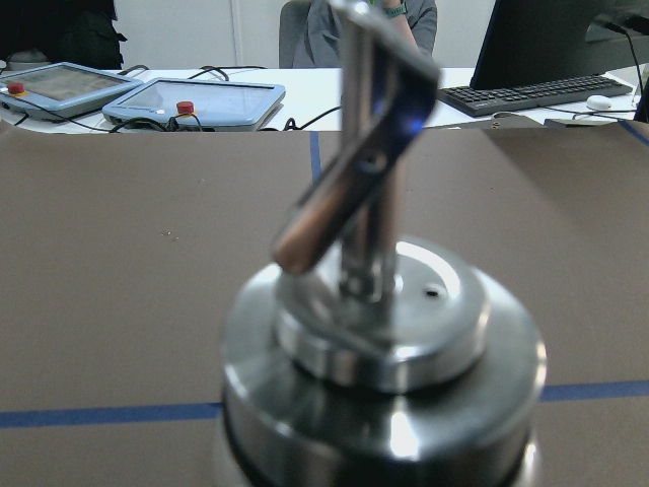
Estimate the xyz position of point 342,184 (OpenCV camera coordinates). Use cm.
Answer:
(0.5, -1.6, 13.0)

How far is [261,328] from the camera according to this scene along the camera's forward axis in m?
0.176

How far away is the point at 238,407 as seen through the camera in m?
0.160

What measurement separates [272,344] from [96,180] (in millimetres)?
384

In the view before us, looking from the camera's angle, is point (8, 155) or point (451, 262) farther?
point (8, 155)

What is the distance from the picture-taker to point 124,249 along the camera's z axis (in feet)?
1.231

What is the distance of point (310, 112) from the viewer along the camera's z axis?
0.926 metres

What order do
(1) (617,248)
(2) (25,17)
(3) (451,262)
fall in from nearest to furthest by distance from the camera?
(3) (451,262)
(1) (617,248)
(2) (25,17)

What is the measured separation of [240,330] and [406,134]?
0.100 meters

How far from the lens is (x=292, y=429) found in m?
0.147

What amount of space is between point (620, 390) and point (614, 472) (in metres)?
0.057

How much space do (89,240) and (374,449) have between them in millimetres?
327

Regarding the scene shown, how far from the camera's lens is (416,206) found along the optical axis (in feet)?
1.439

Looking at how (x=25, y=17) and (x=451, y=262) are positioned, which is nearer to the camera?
(x=451, y=262)

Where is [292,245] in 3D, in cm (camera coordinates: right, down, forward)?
(-1.0, 0.1, 13.9)

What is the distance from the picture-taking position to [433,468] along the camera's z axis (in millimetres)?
140

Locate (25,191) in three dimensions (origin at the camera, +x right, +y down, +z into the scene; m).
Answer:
(-0.289, -0.049, 0.451)

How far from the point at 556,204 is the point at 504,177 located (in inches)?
2.53

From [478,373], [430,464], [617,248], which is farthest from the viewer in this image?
[617,248]

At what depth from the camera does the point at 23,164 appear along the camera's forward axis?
0.499 meters

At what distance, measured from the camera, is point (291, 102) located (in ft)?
3.182

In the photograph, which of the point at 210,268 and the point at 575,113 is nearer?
the point at 210,268

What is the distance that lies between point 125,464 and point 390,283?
165 millimetres
